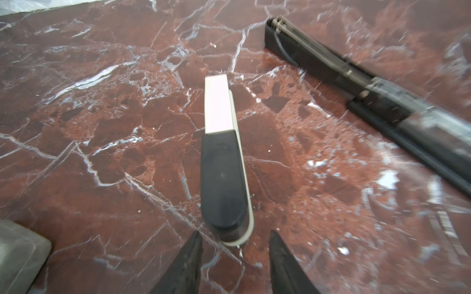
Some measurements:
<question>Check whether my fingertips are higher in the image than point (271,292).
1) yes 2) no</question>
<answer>1</answer>
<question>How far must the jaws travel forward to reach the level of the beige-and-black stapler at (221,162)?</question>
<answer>0.029 metres</answer>
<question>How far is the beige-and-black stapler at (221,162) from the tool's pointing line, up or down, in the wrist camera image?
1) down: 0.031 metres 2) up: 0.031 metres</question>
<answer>2</answer>
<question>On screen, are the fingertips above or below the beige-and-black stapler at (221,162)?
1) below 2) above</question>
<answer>1</answer>
